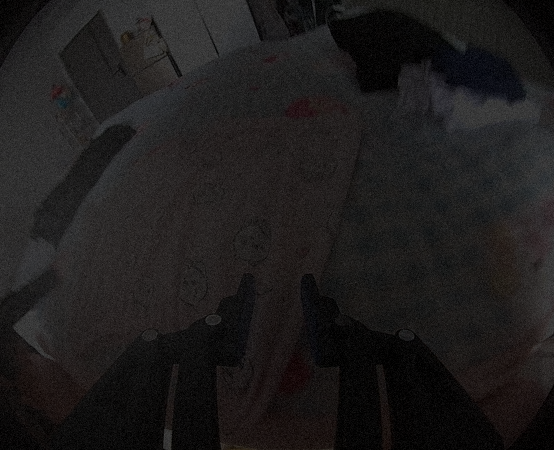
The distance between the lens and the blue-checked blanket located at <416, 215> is 15 centimeters.
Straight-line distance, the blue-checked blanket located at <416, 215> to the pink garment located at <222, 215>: 18 centimeters.
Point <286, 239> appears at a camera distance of 17 centimeters.
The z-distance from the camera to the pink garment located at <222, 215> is 21 centimeters.
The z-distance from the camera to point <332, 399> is 10 centimeters.
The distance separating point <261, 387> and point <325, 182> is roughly 18 centimeters.
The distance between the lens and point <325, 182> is 20 centimeters.
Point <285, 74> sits 47 centimeters from the camera.
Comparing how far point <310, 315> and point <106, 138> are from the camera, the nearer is point <310, 315>.
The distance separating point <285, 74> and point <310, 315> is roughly 58 centimeters.
